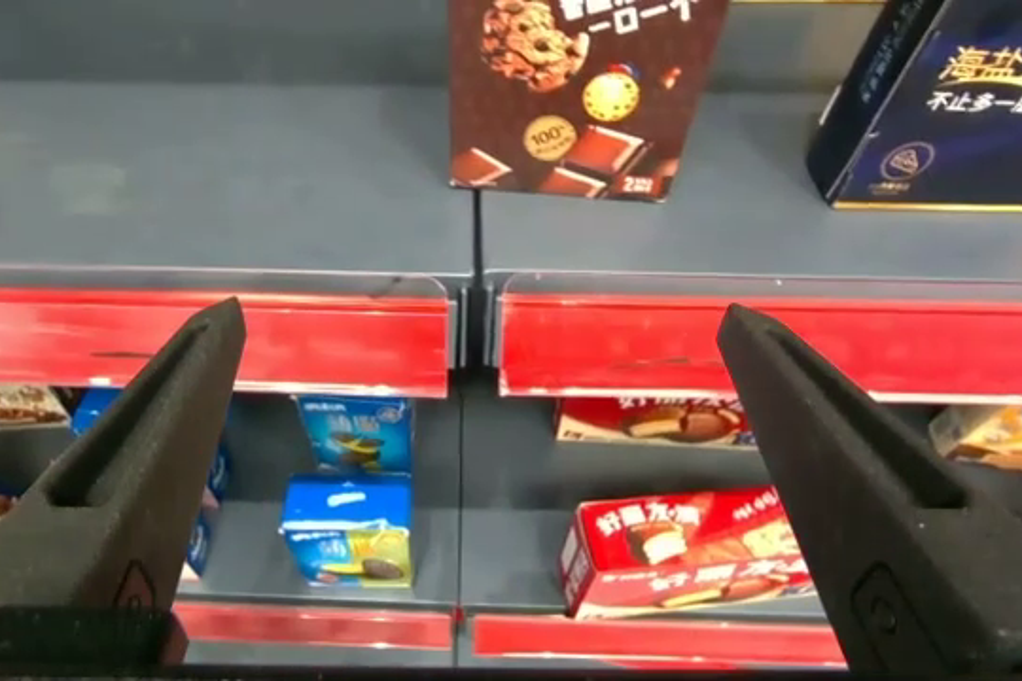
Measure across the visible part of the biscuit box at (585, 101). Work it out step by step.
True span ≈ 9.2 cm
Opposite edges: (449, 101), (699, 101)
Span in pixels = 699 - 449 = 250 px
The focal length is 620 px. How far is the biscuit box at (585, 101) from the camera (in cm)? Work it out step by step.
Depth = focal length * true span / span in pixels = 620 * 9.2 / 250 = 22.8 cm
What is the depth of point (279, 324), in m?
0.232
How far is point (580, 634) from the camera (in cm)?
48.4
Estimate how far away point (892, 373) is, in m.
0.228
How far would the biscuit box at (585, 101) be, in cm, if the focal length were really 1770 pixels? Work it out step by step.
Depth = focal length * true span / span in pixels = 1770 * 9.2 / 250 = 65.1 cm
